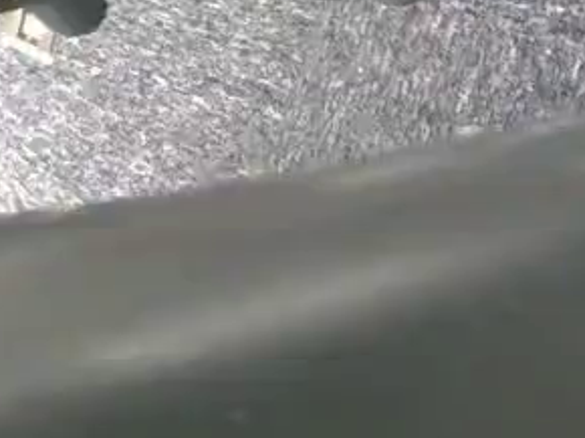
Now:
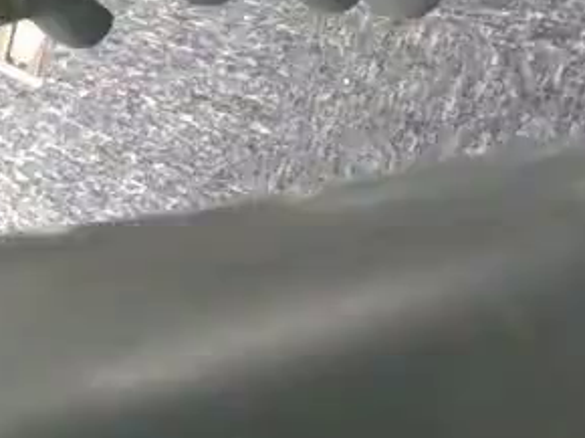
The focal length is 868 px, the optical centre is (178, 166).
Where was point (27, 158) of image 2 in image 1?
[36, 134]
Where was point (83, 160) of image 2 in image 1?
[93, 138]
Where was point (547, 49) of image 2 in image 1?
[566, 44]
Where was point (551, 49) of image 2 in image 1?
[570, 44]
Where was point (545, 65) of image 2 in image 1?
[563, 60]
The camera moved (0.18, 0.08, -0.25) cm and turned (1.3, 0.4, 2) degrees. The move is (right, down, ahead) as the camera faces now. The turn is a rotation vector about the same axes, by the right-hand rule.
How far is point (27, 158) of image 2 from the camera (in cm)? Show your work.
Same point in image 1: (36, 134)
Lens distortion: small
Without the rotation = (36, 134) rotated by (-1.3, -0.4, -2) degrees = (29, 159)
Parallax in x = 29 - 27 = 2 px, too small to triangulate
Depth by eye ≈ 70.7 cm
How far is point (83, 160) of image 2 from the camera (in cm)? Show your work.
Same point in image 1: (93, 138)
Lens distortion: small
Without the rotation = (93, 138) rotated by (-1.3, -0.4, -2) degrees = (86, 161)
Parallax in x = 86 - 83 = 3 px, too small to triangulate
Depth by eye ≈ 66.2 cm
